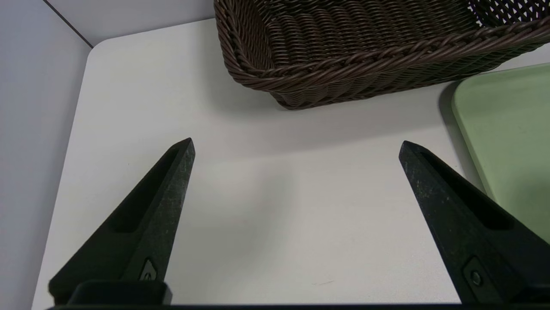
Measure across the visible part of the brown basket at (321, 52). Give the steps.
Physical span ≈ 25.0 cm
Edges: (223, 54), (519, 54)
Span in the image = 519 - 223 = 296 px
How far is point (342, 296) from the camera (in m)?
0.23
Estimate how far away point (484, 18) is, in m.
0.29
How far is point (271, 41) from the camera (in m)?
0.33
